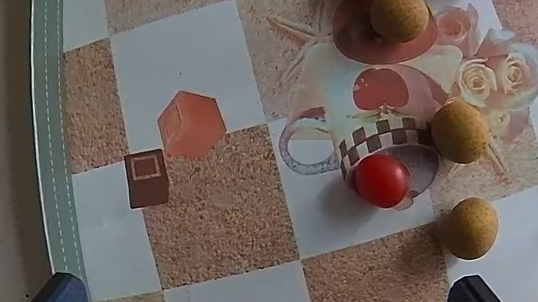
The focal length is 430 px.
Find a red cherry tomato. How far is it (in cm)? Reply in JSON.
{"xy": [379, 175], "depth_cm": 17.6}
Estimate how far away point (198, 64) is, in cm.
20.0
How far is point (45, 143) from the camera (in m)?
0.169
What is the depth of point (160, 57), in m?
0.201
